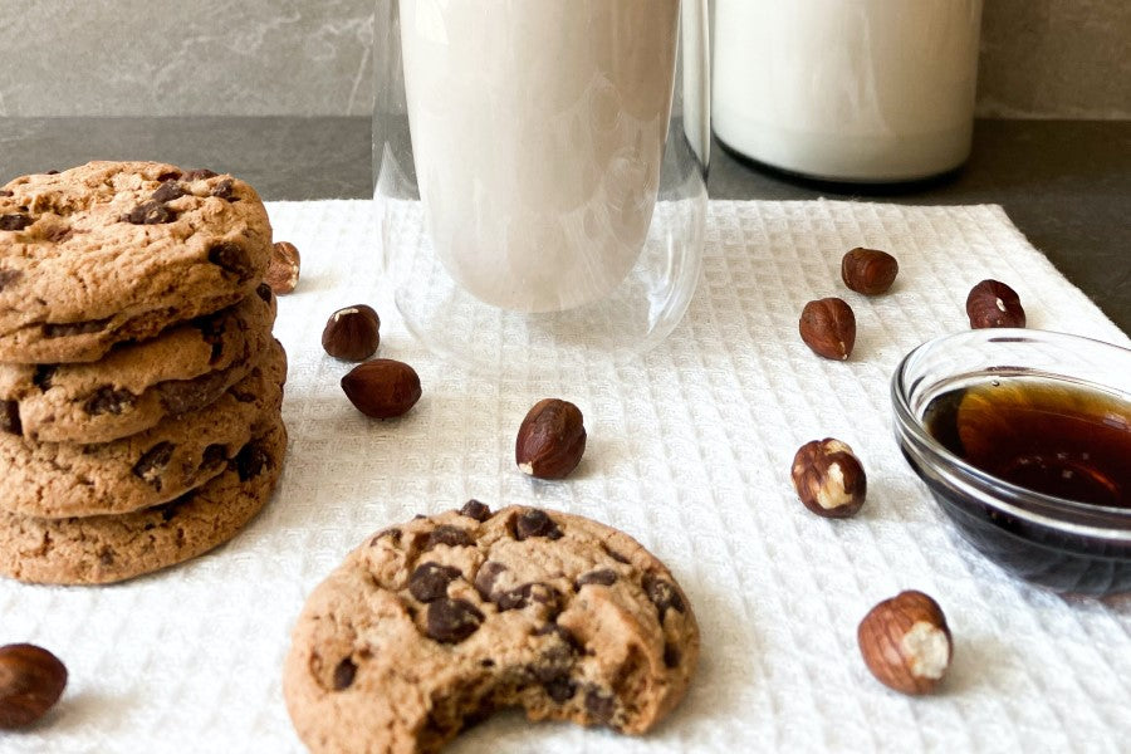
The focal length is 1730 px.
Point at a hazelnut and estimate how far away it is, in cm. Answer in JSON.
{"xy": [906, 642], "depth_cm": 27.8}
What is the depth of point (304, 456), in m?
0.340
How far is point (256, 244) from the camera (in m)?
0.309
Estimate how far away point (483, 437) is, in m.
0.347
